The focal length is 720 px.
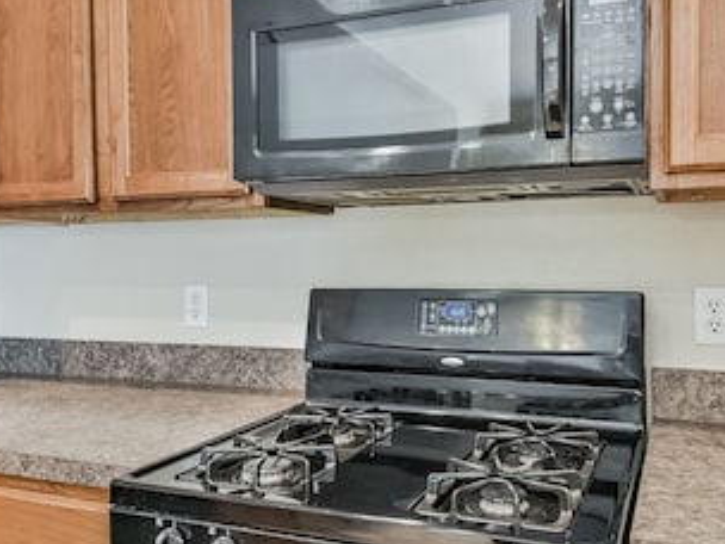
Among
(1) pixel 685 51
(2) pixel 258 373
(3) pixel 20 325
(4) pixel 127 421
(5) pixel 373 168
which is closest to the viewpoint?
(1) pixel 685 51

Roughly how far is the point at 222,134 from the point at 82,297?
87cm

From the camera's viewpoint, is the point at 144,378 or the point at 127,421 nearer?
the point at 127,421

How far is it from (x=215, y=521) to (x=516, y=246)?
2.78ft

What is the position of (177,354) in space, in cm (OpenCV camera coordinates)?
(-48, 22, 198)

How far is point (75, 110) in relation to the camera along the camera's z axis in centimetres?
171

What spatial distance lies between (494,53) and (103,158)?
95 cm

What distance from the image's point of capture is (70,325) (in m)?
2.17

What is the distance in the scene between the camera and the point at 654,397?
1.45 meters

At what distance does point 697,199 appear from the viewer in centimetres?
129

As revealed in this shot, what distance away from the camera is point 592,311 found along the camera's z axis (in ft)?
4.75

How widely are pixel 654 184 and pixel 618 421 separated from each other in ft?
1.70

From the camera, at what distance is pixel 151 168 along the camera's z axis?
163 cm

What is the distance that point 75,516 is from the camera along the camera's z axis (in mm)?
1322

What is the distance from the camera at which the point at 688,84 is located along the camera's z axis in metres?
1.08

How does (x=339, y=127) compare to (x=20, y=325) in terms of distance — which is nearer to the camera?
(x=339, y=127)

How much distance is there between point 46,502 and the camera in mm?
1354

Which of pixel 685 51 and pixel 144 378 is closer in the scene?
pixel 685 51

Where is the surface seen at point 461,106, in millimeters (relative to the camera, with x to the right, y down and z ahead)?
(172, -284, 1218)

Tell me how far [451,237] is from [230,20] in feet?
2.18

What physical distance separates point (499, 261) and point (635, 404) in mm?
423

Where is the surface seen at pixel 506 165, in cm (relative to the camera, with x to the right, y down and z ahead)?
(24, -18, 117)

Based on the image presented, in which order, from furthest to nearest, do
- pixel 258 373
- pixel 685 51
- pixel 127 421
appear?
pixel 258 373
pixel 127 421
pixel 685 51
